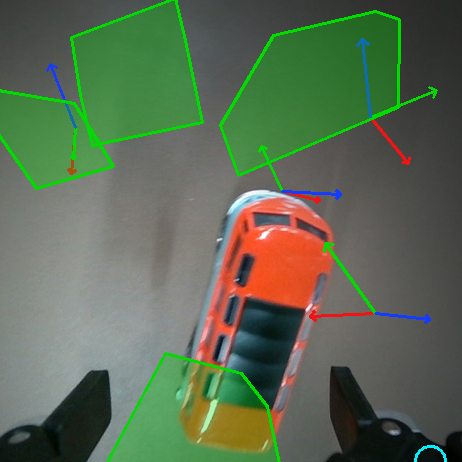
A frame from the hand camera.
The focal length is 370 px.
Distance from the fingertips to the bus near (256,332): 1.0 inches.
